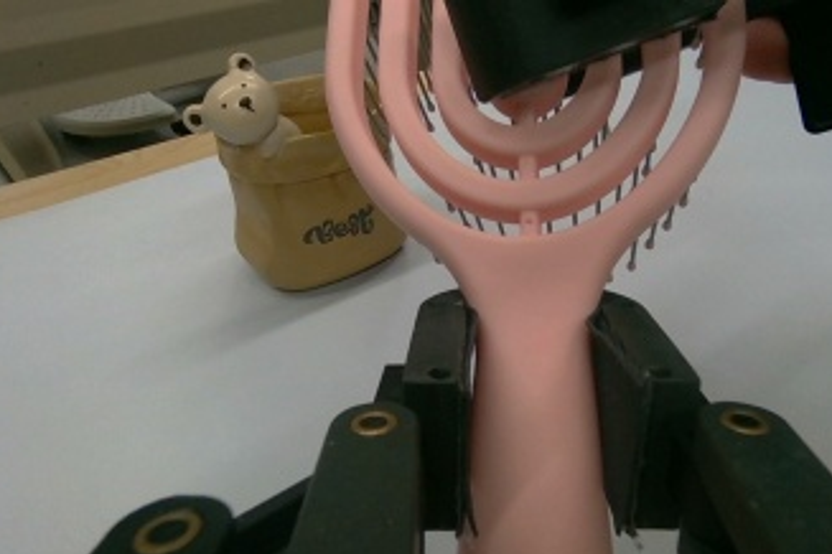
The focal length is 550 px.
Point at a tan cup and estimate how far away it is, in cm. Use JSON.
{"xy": [301, 191], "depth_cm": 23.3}
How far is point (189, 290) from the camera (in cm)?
27.5
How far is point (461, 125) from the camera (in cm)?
8.6
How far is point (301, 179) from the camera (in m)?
0.229
